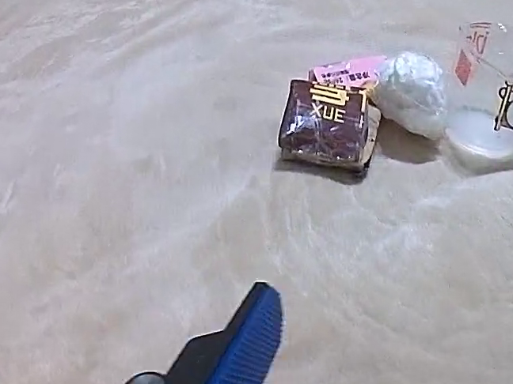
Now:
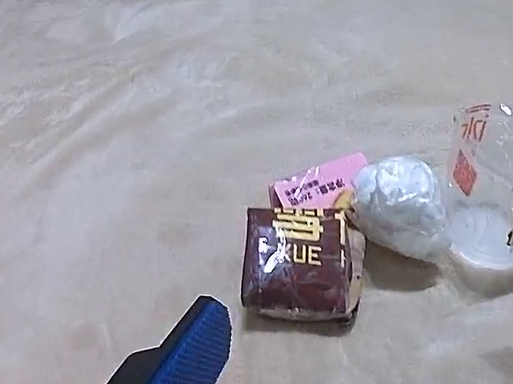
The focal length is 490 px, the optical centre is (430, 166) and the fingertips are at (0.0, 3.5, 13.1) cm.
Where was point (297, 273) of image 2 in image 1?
[324, 126]
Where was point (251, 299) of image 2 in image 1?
[286, 141]
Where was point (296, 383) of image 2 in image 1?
[312, 208]
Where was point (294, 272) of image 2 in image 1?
[322, 125]
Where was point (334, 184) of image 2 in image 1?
[361, 75]
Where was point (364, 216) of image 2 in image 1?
[382, 94]
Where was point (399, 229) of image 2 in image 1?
[408, 106]
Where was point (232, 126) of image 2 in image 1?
[281, 36]
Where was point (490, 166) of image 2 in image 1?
[483, 60]
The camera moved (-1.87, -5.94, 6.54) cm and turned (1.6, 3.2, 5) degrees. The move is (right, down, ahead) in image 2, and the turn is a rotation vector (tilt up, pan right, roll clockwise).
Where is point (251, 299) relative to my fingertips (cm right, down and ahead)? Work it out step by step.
Same point in image 1: (286, 141)
Lens distortion: too large to triangulate
Depth ≈ 20.5 cm
Right of the camera ≈ -8.1 cm
Down from the camera ≈ 6.0 cm
From the fingertips = (right, down, depth) − fingertips = (-8.1, 6.0, 20.5) − (0.0, 3.5, 13.1) = (-8.1, 2.5, 7.4) cm
Between the fingers? no
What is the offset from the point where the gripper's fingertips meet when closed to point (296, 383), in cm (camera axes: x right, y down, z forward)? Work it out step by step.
Same point in image 1: (312, 208)
Lens distortion: too large to triangulate
Depth ≈ 19.2 cm
Right of the camera ≈ -5.8 cm
Down from the camera ≈ 9.4 cm
From the fingertips = (right, down, depth) − fingertips = (-5.8, 9.4, 19.2) − (0.0, 3.5, 13.1) = (-5.8, 5.9, 6.1) cm
Between the fingers? no
